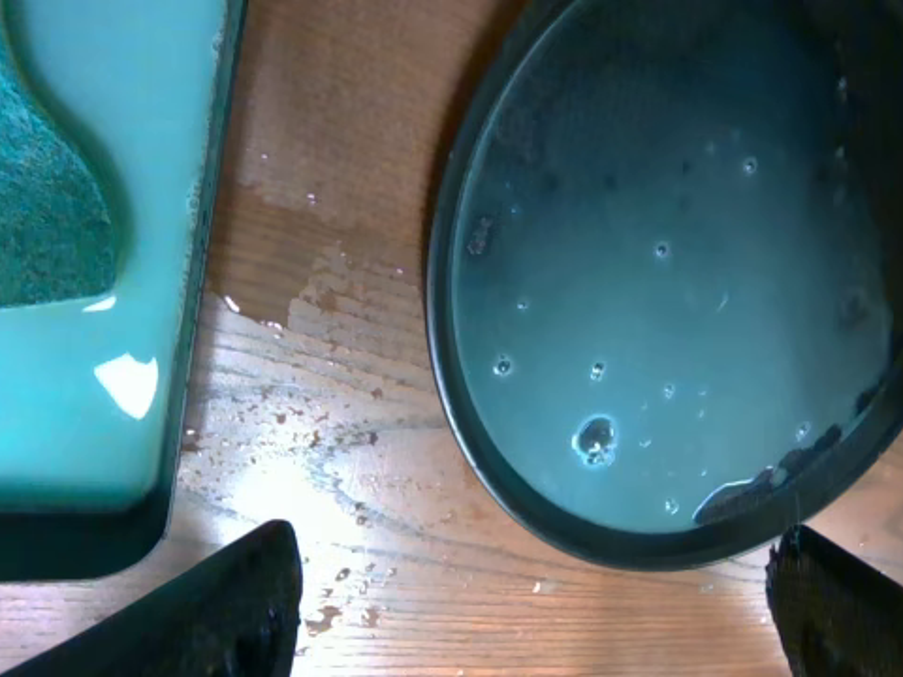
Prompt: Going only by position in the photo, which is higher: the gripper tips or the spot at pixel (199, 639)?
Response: The gripper tips

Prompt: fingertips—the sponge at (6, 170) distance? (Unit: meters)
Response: Approx. 0.213 m

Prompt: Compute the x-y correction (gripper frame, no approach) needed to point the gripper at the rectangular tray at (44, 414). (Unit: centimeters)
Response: 18.8 cm to the left, 5.4 cm down

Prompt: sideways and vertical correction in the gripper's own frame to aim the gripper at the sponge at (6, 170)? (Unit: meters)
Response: 0.169 m to the left, 0.036 m up

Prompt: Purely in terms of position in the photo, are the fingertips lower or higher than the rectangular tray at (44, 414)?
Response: Lower

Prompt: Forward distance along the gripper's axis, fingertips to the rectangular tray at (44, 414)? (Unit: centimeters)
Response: Approx. 12.1 cm

